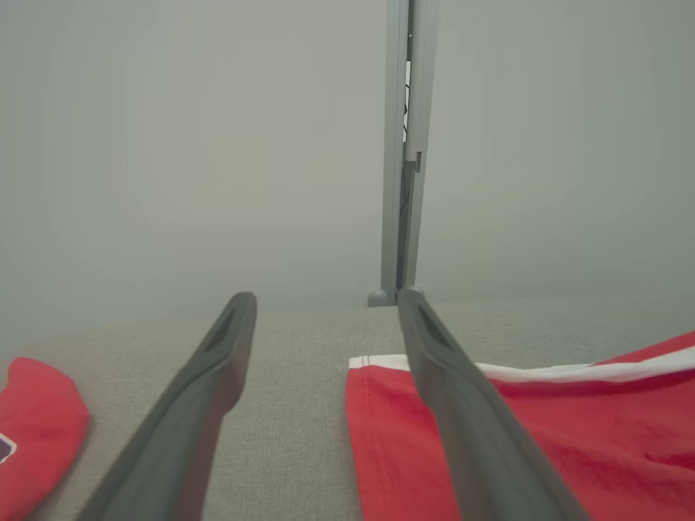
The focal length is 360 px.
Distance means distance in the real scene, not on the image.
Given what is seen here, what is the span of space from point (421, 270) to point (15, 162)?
74.3 cm

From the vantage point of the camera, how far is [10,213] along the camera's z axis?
591mm

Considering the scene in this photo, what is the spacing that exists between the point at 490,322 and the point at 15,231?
79.7cm

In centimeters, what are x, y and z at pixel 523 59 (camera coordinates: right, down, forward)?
(27.7, -31.5, 57.1)

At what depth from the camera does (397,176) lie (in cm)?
63.3

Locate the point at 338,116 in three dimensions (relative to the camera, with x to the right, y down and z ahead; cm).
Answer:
(-1.4, -23.1, 58.2)

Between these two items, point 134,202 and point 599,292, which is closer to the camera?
point 134,202

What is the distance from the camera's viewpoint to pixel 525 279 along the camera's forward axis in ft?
2.39

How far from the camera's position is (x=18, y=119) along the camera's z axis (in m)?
0.53

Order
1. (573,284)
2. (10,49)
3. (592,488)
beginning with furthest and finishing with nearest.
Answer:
(573,284) > (10,49) > (592,488)

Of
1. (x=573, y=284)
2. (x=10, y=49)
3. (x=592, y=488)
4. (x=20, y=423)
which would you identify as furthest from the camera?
(x=573, y=284)

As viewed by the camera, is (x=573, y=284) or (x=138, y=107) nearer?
(x=138, y=107)

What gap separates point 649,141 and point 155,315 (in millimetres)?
966

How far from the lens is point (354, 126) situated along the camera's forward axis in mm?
589

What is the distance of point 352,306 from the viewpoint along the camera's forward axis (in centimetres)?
72.4

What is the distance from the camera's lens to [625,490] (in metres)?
0.19

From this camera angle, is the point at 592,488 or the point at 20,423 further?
the point at 20,423

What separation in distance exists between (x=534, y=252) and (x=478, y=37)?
395 mm

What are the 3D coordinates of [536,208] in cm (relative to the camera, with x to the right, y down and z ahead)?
(35.0, -9.6, 66.8)

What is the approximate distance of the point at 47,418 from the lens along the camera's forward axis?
22.9cm

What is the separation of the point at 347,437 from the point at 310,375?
7.4 cm

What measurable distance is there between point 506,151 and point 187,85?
0.53 m

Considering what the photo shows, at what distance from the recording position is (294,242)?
66.0 cm
